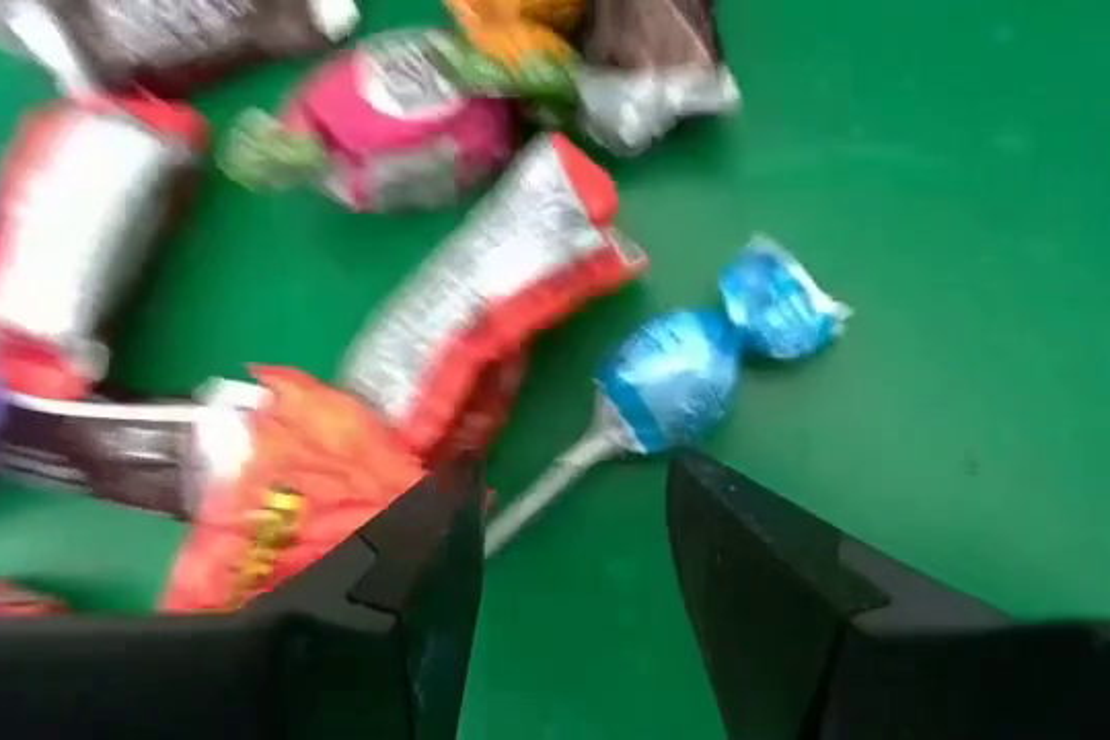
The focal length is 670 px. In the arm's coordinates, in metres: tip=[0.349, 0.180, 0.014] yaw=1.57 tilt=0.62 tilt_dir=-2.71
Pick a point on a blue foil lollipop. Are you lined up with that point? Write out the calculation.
Blue foil lollipop: pixel (673, 381)
Where the gripper would land, going straight down: (593, 487)
Error right in the image ≈ 0.016 m
Error up in the image ≈ 0.016 m
Image right, in the arm's axes = (cos(yaw), sin(yaw)) = (cos(1.57), sin(1.57)) = (0.001, 1.000)
Image up, in the arm's axes = (-sin(yaw), cos(yaw)) = (-1.000, 0.001)
Move = error right · image right + error up · image up = 0.016 · (0.001, 1.000) + 0.016 · (-1.000, 0.001) = (-0.016, 0.016) m
Target = tip + move = (0.349, 0.180) + (-0.016, 0.016) = (0.333, 0.196) m
Length of the move = √((-0.016)² + 0.016²) = 0.023 m
Lined up (within 0.02 m)? 0.023 ≥ 0.02, so no
